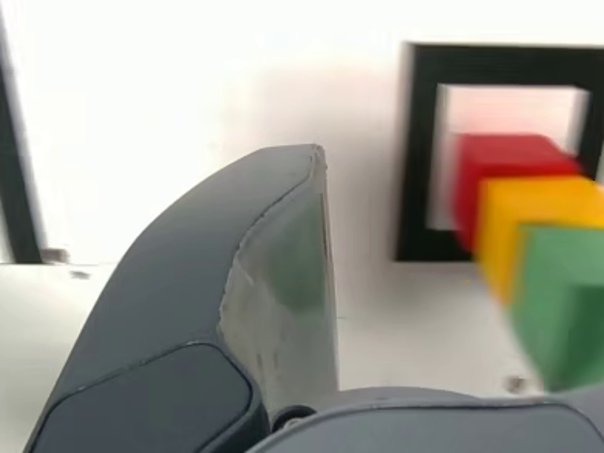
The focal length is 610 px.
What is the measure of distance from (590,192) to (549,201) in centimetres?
1.8

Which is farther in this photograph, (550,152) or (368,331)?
(368,331)

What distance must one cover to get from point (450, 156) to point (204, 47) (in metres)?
0.120

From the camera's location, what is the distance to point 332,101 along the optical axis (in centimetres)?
26.4

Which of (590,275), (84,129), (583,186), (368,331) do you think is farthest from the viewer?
(368,331)

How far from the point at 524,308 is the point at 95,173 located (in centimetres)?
19.4

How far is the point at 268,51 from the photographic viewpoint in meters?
0.254

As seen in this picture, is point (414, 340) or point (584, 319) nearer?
point (584, 319)

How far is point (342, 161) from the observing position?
0.905ft

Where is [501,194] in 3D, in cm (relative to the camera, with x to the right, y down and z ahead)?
(7.5, -1.2, 22.5)

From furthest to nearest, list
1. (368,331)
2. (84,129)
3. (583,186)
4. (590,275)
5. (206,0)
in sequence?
(368,331), (84,129), (206,0), (583,186), (590,275)

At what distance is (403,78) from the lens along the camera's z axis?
0.849ft

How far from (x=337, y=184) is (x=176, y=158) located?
7.5cm

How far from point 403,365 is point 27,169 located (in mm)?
213

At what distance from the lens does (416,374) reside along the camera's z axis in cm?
32.9

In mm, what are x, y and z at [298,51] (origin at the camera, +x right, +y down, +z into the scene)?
(-1, -74, 255)

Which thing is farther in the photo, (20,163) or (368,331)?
(368,331)

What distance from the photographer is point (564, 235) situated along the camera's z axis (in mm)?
195

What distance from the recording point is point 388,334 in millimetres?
318

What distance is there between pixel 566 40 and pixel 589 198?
3.09 inches

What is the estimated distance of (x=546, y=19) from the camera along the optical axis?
0.248 metres

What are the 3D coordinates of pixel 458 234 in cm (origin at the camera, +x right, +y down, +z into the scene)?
(7.6, 0.4, 29.1)

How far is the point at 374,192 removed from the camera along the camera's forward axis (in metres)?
0.283
